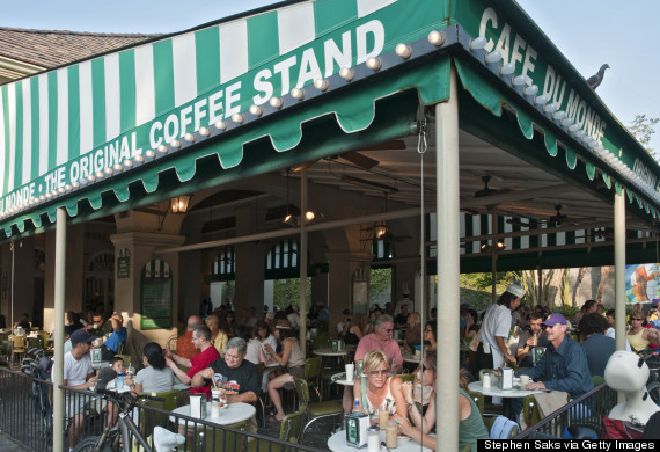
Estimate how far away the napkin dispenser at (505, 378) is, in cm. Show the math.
Edges: (506, 366), (506, 390)
Physical size ≈ 21.6 cm
Size in the image = 390 - 366 = 24 px
Focal length ≈ 540 px
Distance = focal length × physical size / size in the image = 540 × 21.6 / 24 = 486.0 cm
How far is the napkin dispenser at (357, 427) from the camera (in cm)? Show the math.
Edges: (357, 412), (357, 447)
Physical size ≈ 22.6 cm
Size in the image = 447 - 412 = 35 px
Distance = focal length × physical size / size in the image = 540 × 22.6 / 35 = 348.7 cm
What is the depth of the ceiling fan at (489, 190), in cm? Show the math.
Edges: (473, 196), (509, 189)
Physical size ≈ 41.7 cm
Size in the image = √((509 - 473)² + (196 - 189)²) = 37 px
Distance = focal length × physical size / size in the image = 540 × 41.7 / 37 = 608.6 cm
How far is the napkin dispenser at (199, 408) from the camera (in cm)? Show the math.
Edges: (198, 394), (198, 418)
Physical size ≈ 19.1 cm
Size in the image = 418 - 394 = 24 px
Distance = focal length × physical size / size in the image = 540 × 19.1 / 24 = 429.8 cm
